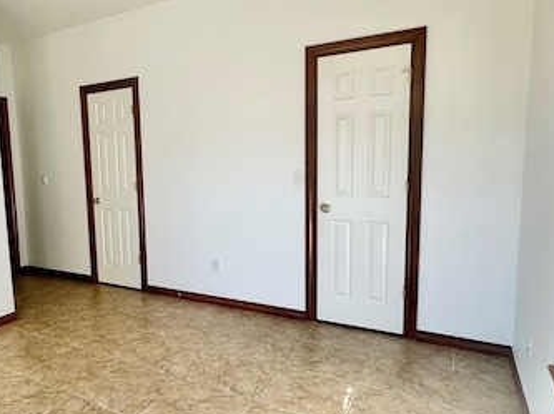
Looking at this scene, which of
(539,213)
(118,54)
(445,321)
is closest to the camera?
(539,213)

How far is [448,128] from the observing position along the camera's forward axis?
2.94 m

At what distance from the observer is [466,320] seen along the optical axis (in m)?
3.04

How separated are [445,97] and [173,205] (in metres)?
2.18

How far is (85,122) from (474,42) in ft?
10.5

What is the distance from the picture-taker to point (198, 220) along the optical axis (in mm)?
3645

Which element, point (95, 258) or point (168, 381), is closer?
point (168, 381)

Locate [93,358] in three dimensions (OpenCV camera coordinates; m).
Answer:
(-1.22, 1.01, 2.59)

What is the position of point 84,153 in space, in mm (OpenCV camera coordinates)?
(-1968, -545, 3979)

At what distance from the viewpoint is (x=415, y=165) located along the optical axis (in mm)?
2995

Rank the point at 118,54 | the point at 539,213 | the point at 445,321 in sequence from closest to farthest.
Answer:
the point at 539,213 < the point at 445,321 < the point at 118,54

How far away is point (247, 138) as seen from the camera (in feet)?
11.1

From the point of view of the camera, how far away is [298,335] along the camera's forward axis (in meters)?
3.14

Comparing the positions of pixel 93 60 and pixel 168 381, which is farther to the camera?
pixel 93 60

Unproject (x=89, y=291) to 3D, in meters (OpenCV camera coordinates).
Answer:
(-1.88, 0.85, 3.91)

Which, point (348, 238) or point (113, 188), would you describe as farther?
point (113, 188)

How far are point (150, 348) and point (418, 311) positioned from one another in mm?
1817

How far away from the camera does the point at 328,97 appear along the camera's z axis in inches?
124

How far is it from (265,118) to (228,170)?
51 centimetres

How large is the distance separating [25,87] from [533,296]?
462 cm

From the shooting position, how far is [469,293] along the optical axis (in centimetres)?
301

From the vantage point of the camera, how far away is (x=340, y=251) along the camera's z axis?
3.26 meters

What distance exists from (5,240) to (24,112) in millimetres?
1869
